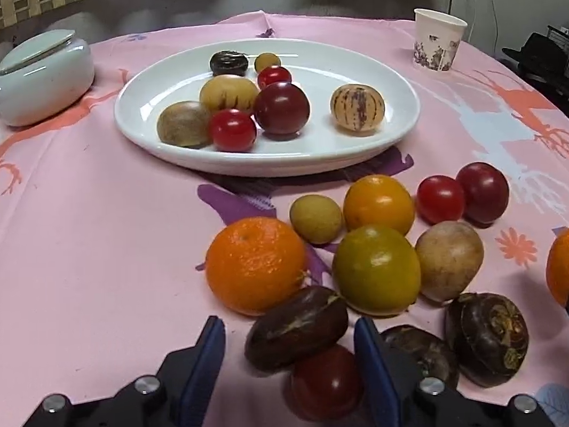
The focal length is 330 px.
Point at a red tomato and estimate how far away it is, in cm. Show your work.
Location: (230, 127)
Opposite edges: (208, 130), (256, 130)
Apparent size = 256 - 208 = 48 px
Real size ≈ 3.2 cm
Distance from the camera = focal length · real size / apparent size = 330 · 3.2 / 48 = 22.0 cm
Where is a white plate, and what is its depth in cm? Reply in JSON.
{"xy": [319, 67], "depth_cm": 32.3}
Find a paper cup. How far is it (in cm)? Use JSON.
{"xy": [437, 31], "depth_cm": 31.7}
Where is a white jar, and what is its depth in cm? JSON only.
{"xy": [49, 70], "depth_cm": 24.4}
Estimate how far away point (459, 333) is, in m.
0.127
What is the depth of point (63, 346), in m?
0.128
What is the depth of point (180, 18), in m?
0.784
